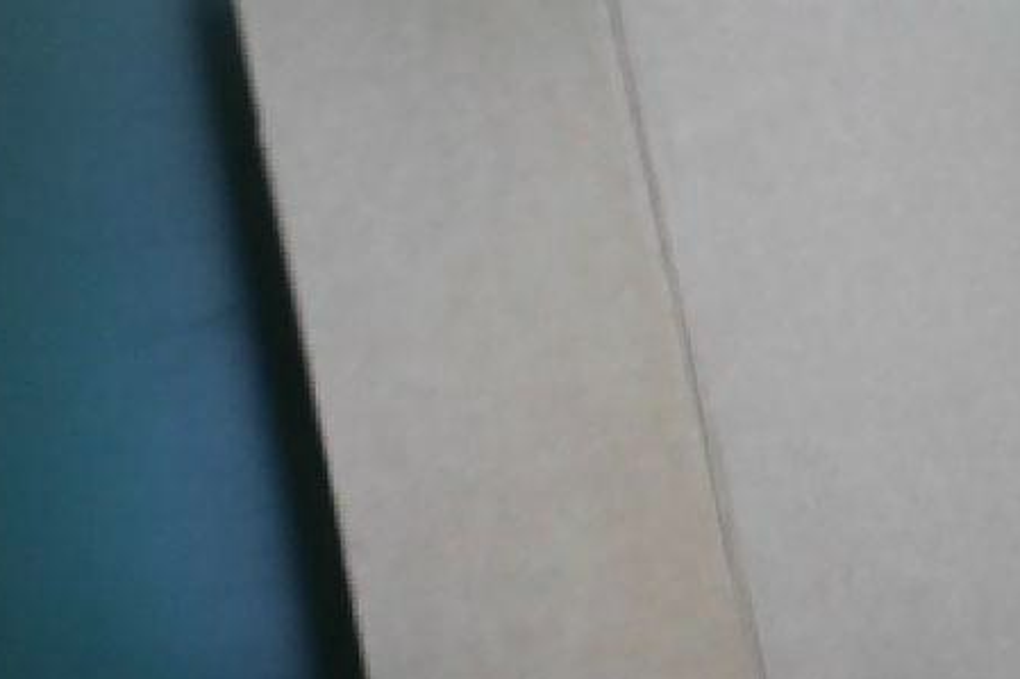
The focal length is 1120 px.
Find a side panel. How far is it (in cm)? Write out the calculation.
Pixel: (573, 521)
Edges: (353, 574), (713, 508)
Apparent span = √((713 − 353)² + (574 − 508)²) = 366 px
True span ≈ 8.4 cm
Depth = focal length × true span / apparent span = 1120 × 8.4 / 366 = 25.7 cm
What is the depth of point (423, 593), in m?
0.231
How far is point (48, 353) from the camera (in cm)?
20.9
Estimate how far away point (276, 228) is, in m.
0.231
